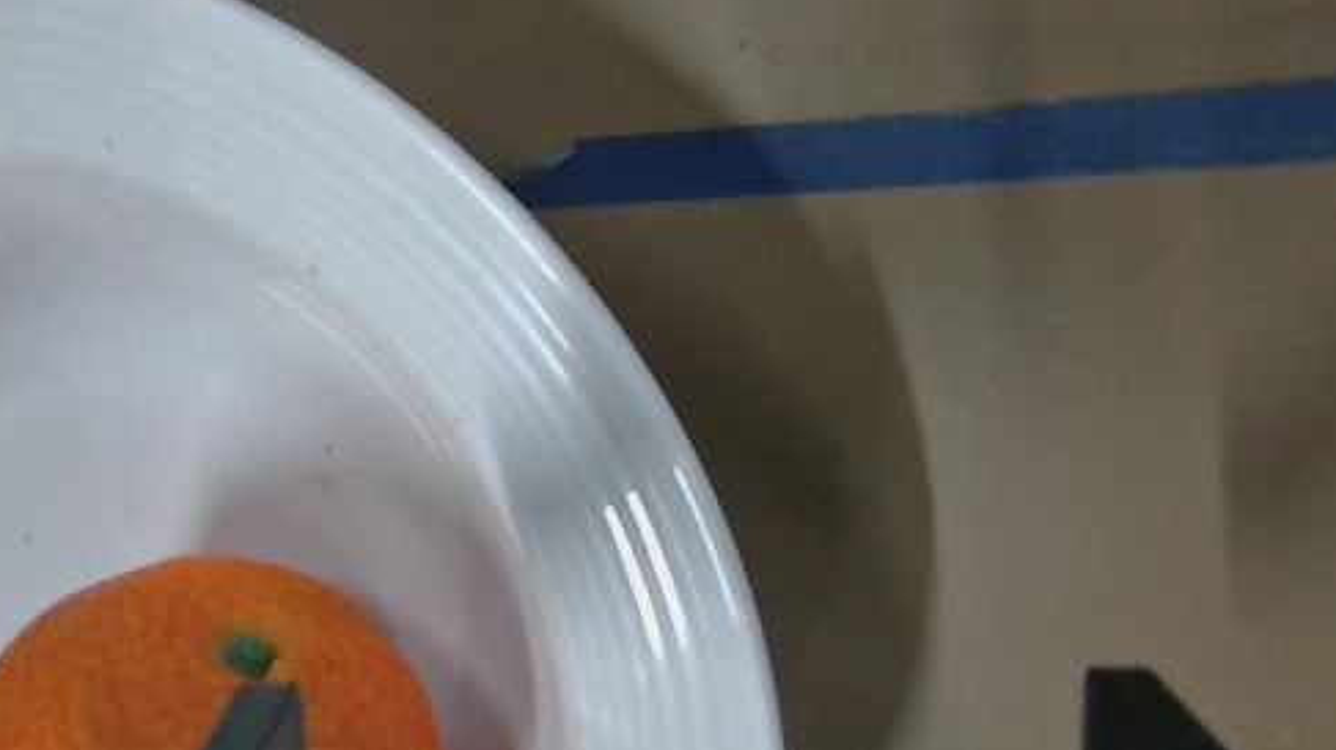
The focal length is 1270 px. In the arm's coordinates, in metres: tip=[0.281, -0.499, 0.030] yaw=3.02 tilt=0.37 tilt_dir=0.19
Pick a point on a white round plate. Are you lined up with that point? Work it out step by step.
White round plate: at (100, 281)
Going straight down, the gripper lands at: (703, 681)
Gap right in the image ≈ -0.100 m
Gap up in the image ≈ 0.044 m
Image right, in the arm's axes = (cos(yaw), sin(yaw)) = (cos(3.02), sin(3.02)) = (-0.993, 0.121)
Image up, in the arm's axes = (-sin(yaw), cos(yaw)) = (-0.121, -0.993)
Move = gap right × image right + gap up × image up = -0.100 × (-0.993, 0.121) + 0.044 × (-0.121, -0.993) = (0.094, -0.056) m
New position = tip + move = (0.281, -0.499) + (0.094, -0.056) = (0.375, -0.555) m
Length of the move = √(0.094² + (-0.056)²) = 0.109 m
Lined up (within 0.02 m)? 0.109 ≥ 0.02, so no
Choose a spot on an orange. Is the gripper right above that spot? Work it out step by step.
Orange: at (86, 723)
Going straight down, the gripper lands at: (703, 681)
Gap right in the image ≈ -0.076 m
Gap up in the image ≈ -0.005 m
Image right, in the arm's axes = (cos(yaw), sin(yaw)) = (cos(3.02), sin(3.02)) = (-0.993, 0.121)
Image up, in the arm's axes = (-sin(yaw), cos(yaw)) = (-0.121, -0.993)
Move = gap right × image right + gap up × image up = -0.076 × (-0.993, 0.121) + (-0.005) × (-0.121, -0.993) = (0.076, -0.004) m
New position = tip + move = (0.281, -0.499) + (0.076, -0.004) = (0.357, -0.503) m
Length of the move = √(0.076² + (-0.004)²) = 0.076 m
Lined up (within 0.02 m)? 0.076 ≥ 0.02, so no
